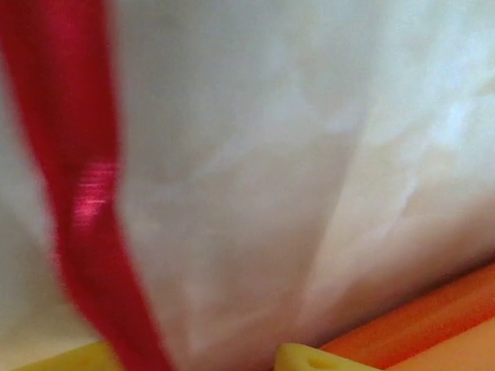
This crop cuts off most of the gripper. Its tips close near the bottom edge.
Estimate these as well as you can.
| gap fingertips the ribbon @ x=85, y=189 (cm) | 5.4 |
